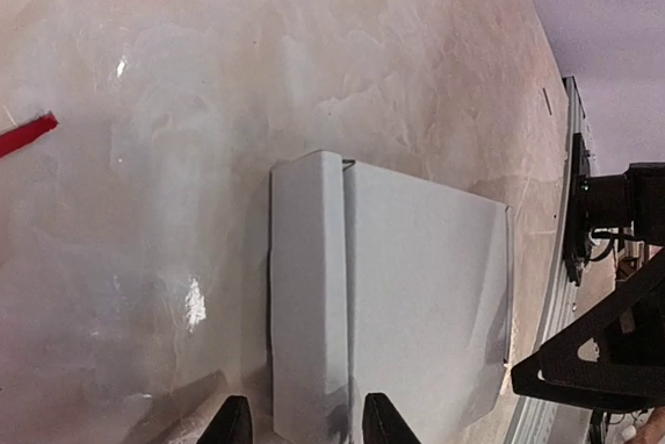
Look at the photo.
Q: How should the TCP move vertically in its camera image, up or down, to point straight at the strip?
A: Up
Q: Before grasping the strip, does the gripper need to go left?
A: Yes
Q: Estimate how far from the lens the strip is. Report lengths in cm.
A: 7.4 cm
